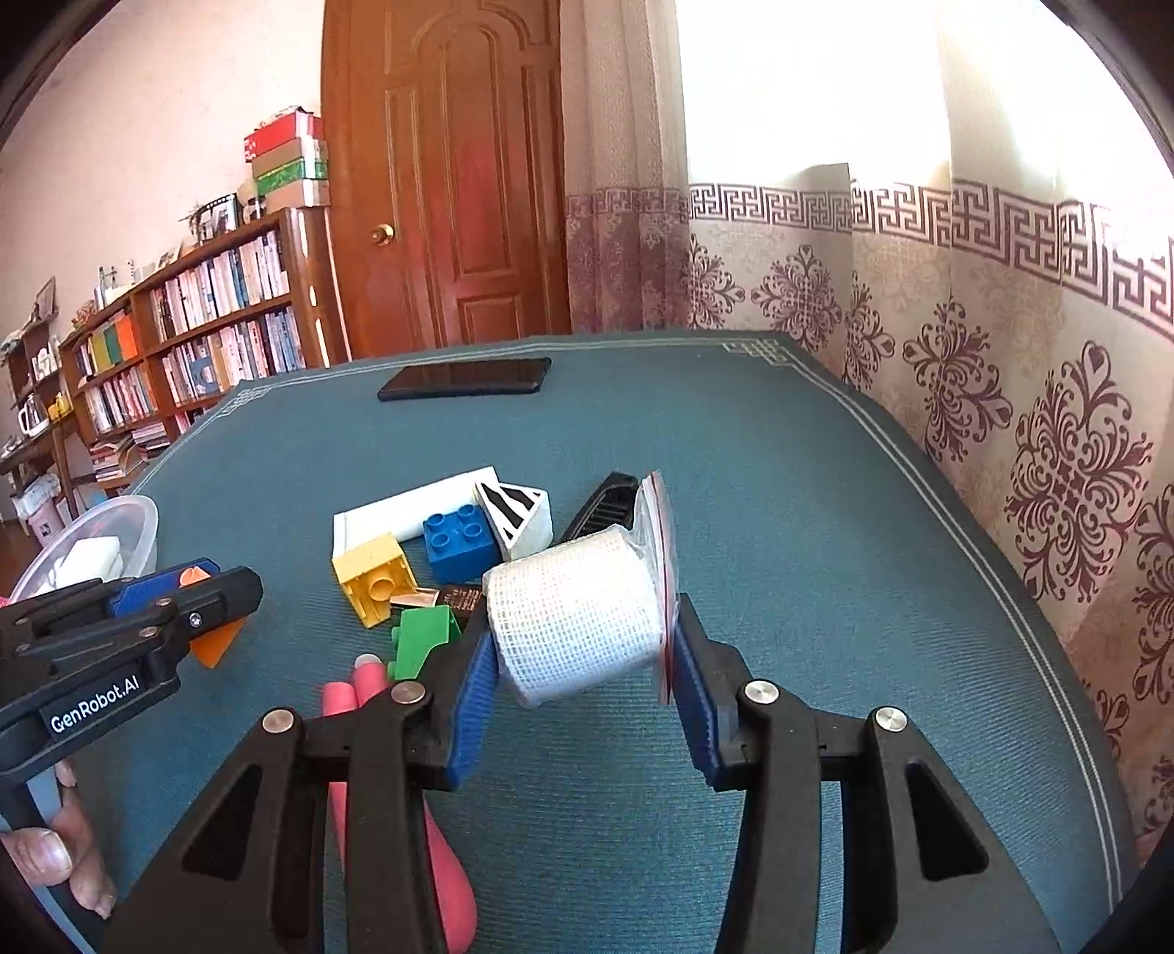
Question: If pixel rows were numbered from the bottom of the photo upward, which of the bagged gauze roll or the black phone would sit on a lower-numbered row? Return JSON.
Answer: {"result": "the bagged gauze roll"}

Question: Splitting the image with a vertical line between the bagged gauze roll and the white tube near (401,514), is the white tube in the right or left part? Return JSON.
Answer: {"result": "left"}

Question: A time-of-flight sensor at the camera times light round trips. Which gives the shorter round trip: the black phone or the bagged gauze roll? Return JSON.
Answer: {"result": "the bagged gauze roll"}

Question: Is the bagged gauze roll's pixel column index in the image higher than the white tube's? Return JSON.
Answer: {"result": "yes"}

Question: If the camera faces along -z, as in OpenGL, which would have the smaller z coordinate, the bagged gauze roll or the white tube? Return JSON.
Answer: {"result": "the white tube"}

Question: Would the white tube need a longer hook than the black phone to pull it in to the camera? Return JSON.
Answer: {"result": "no"}

